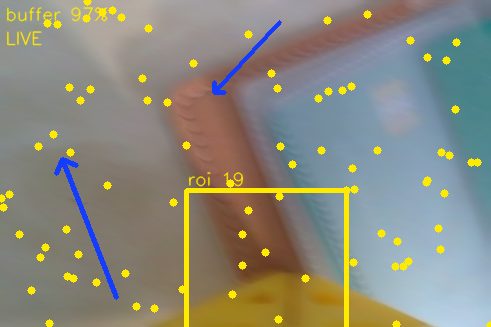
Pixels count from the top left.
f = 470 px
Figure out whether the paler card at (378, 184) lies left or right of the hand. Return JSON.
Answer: {"answer": "right"}
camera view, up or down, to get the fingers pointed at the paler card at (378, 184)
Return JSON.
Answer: {"answer": "up"}
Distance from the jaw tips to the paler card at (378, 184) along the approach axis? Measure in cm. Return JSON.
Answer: {"answer_cm": 1.2}
